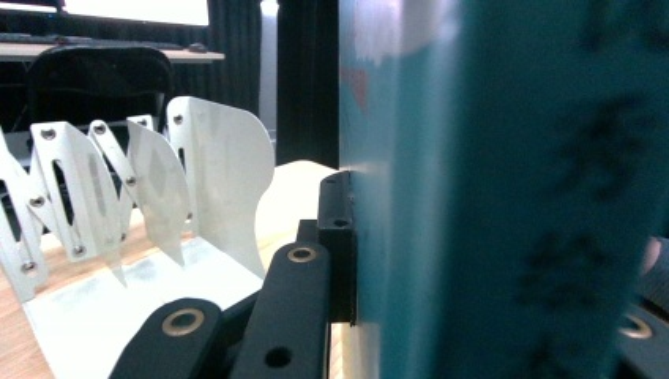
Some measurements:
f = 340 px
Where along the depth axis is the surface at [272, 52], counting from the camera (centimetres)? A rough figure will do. 244 cm.
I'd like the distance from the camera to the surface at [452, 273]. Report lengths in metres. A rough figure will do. 0.04 m.
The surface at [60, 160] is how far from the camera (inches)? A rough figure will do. 12 in.
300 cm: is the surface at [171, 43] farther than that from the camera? No.
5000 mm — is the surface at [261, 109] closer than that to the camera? Yes.
